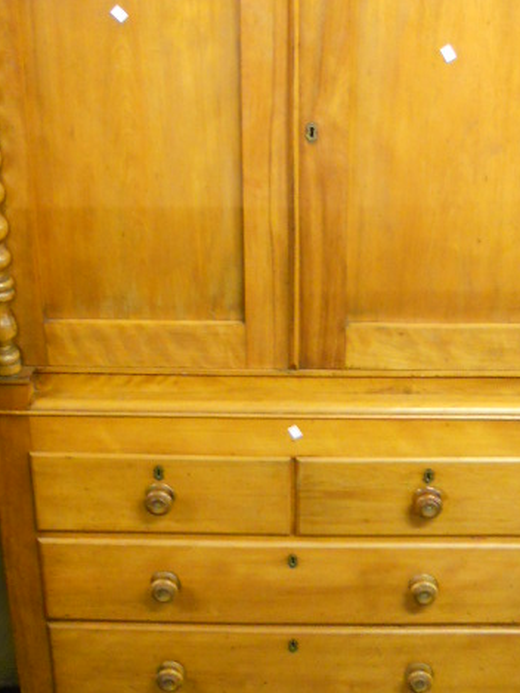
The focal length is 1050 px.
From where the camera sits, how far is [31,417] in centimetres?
213

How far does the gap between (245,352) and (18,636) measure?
81 cm

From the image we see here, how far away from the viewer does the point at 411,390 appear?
6.86ft

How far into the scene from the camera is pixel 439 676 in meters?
2.27

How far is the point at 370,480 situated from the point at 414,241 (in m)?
0.49

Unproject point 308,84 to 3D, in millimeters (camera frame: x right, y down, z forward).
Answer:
(88, -477, 1881)

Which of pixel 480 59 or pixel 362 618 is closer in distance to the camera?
pixel 480 59

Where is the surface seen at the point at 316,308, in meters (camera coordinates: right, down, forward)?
(0.11, -0.08, 2.04)

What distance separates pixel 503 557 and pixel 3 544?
1.04m

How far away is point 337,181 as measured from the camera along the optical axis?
6.39 ft

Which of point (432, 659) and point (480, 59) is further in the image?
point (432, 659)

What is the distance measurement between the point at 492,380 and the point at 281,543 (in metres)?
0.55

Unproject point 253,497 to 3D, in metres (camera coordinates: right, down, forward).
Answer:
(-0.01, 0.30, 2.15)

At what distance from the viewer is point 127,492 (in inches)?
85.5

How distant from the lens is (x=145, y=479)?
2.16 metres

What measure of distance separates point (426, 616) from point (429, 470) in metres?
0.34

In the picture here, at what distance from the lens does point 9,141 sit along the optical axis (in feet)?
6.49

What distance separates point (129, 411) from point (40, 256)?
352 mm

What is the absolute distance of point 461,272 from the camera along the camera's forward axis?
200 cm

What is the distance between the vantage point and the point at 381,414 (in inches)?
81.1
